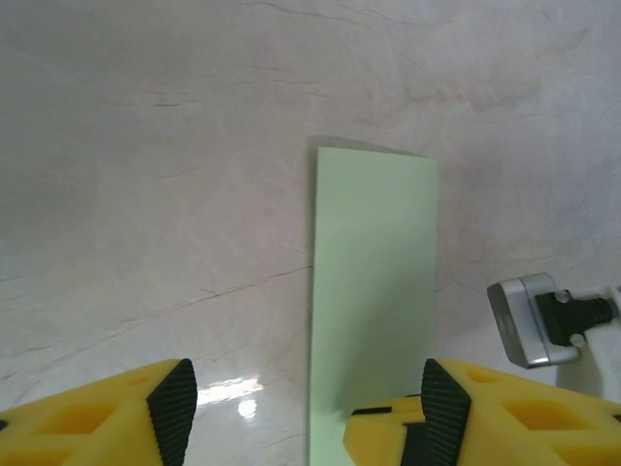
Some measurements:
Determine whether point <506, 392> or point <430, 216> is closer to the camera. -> Pretty sure it's point <506, 392>.
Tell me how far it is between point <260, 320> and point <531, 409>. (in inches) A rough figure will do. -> Close to 5in.
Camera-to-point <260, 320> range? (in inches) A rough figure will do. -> Approximately 7in.
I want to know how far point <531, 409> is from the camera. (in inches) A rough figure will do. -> Roughly 3in from the viewpoint.
